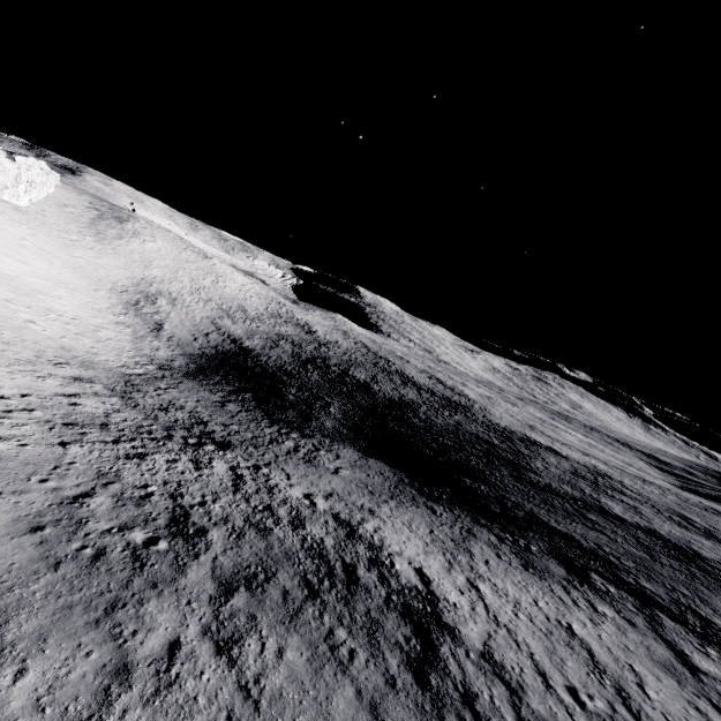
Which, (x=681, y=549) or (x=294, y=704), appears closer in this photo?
(x=294, y=704)

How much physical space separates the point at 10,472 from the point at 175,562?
24.2ft

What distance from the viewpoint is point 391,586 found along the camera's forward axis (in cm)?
1526

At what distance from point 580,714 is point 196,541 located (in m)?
13.7

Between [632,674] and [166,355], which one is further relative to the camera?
[166,355]

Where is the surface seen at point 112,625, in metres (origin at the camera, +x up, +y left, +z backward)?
(-6.36, 5.94, -8.85)

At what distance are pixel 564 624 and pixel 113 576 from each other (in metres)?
18.3

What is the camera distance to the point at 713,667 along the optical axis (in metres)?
16.9

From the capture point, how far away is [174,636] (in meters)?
9.22

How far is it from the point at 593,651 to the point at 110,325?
61.2m

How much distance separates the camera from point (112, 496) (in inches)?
574

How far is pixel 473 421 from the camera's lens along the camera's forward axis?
68181 millimetres

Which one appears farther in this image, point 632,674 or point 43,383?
point 43,383

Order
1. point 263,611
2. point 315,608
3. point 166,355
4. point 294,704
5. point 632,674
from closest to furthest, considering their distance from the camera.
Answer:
1. point 294,704
2. point 263,611
3. point 315,608
4. point 632,674
5. point 166,355

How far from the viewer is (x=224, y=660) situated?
9.08 meters

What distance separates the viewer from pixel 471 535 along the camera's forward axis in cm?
2438

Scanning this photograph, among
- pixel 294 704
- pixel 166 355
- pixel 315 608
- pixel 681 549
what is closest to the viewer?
pixel 294 704

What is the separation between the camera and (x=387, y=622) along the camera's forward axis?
12.8 meters

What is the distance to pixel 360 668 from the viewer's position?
33.9ft

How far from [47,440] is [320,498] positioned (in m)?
14.3

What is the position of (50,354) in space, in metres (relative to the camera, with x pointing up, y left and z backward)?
(0.49, 28.83, -34.14)

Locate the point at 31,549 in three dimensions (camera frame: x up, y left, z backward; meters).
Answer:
(-5.25, 9.11, -10.22)

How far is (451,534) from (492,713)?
13.5 metres
